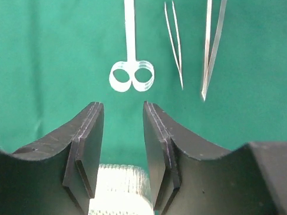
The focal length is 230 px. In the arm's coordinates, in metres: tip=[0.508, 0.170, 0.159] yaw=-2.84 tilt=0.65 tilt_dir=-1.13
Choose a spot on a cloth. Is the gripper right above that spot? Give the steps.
Cloth: pixel (13, 35)
Spot straight below the gripper: (133, 63)
Error right in the picture ~ -0.157 m
Error up in the picture ~ 0.035 m
Picture right, in the arm's axes = (cos(yaw), sin(yaw)) = (cos(-2.84), sin(-2.84)) = (-0.955, -0.297)
Picture up, in the arm's axes = (-sin(yaw), cos(yaw)) = (0.297, -0.955)
Move = error right * picture right + error up * picture up = -0.157 * (-0.955, -0.297) + 0.035 * (0.297, -0.955) = (0.160, 0.013) m
Target = tip + move = (0.508, 0.170) + (0.160, 0.013) = (0.668, 0.183) m
Length of the move = sqrt(0.160**2 + 0.013**2) = 0.161 m
Lined up (within 0.02 m)? 0.161 >= 0.02, so no
